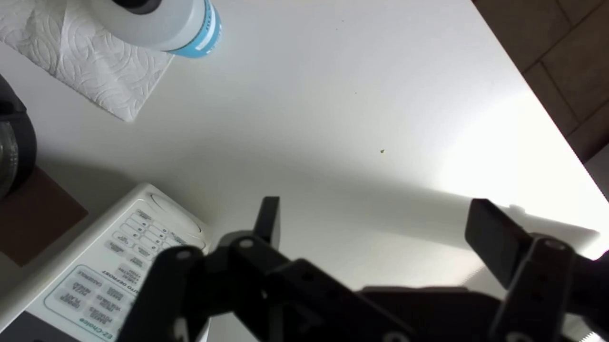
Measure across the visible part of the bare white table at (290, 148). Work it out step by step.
Real span ≈ 64.9 cm
Endpoints: (38, 148), (570, 148)
Span in pixels = 570 - 38 = 532 px
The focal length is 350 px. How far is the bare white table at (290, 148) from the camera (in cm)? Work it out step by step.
Distance from the camera = focal length × real span / span in pixels = 350 × 64.9 / 532 = 42.7 cm
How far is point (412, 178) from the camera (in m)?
0.450
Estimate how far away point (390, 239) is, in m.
0.470
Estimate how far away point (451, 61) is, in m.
0.415
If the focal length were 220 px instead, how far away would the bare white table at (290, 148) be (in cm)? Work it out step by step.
Distance from the camera = focal length × real span / span in pixels = 220 × 64.9 / 532 = 26.8 cm
